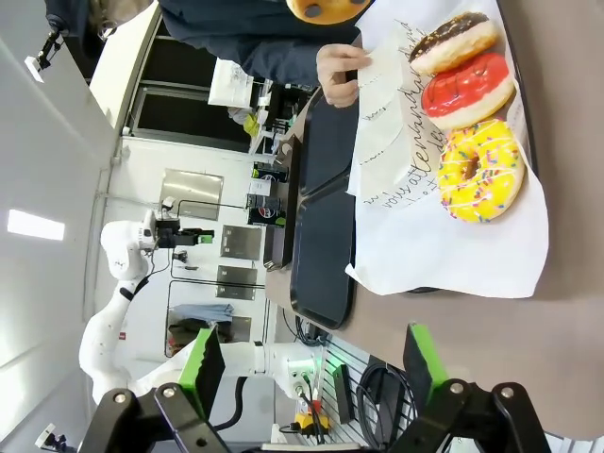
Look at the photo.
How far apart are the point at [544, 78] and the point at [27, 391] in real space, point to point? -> 270cm
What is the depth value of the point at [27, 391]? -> 162cm
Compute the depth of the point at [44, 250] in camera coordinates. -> 188cm
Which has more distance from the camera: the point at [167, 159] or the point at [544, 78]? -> The point at [167, 159]
